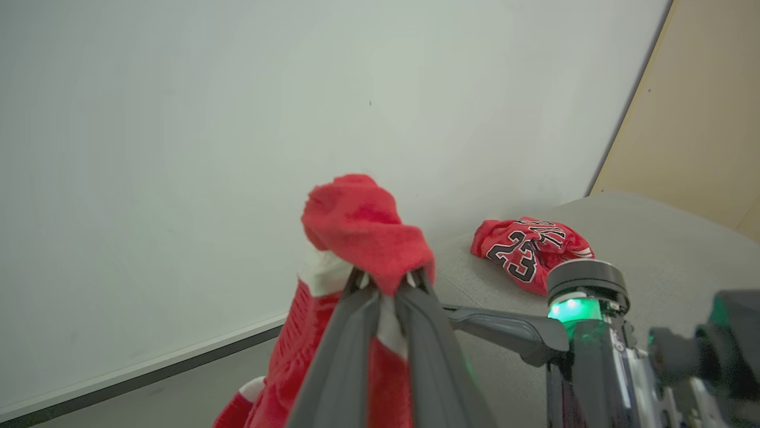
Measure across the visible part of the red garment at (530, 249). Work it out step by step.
Actual size ≈ 12.3 cm
Edge pixels: (511, 277), (550, 222)
Size in pixels = √((550 − 511)² + (277 − 222)²) = 67 px
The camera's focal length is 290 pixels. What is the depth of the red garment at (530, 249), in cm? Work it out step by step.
Distance = focal length × actual size / size in pixels = 290 × 12.3 / 67 = 53.2 cm
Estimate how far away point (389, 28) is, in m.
0.588
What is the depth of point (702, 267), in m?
0.575
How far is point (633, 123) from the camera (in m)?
1.284
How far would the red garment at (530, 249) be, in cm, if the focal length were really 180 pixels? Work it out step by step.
Distance = focal length × actual size / size in pixels = 180 × 12.3 / 67 = 33.0 cm
